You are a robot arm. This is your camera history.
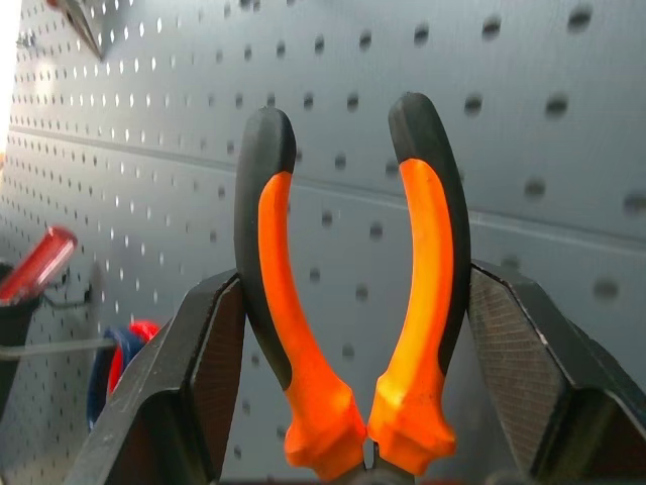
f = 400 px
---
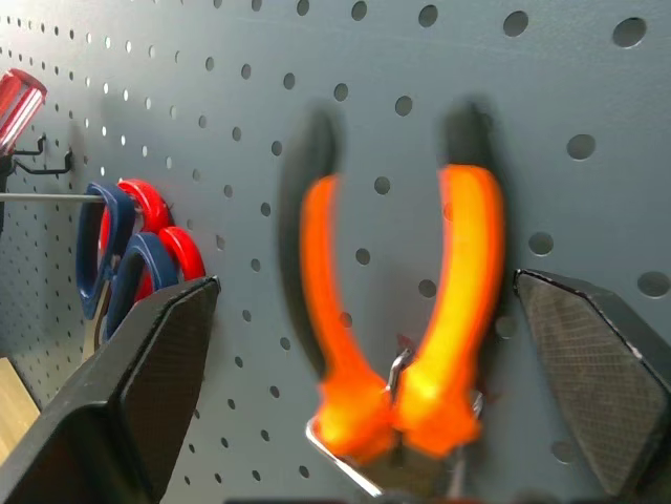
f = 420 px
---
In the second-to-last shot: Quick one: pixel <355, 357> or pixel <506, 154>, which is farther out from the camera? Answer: Pixel <355, 357>.
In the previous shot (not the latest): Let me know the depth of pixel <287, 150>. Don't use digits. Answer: Eighty-six millimetres.
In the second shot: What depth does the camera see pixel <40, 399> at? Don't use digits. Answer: Three hundred eighty-nine millimetres.
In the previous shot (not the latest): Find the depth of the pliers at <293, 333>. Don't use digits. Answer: Eighty-five millimetres.
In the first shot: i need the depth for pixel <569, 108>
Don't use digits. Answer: One hundred ten millimetres.
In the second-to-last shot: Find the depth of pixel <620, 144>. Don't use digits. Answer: One hundred two millimetres.
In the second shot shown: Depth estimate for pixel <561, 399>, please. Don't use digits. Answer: Eighty-four millimetres.
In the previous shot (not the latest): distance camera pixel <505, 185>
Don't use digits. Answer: One hundred nineteen millimetres.
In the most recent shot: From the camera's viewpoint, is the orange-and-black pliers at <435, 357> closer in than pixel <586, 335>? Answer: No.
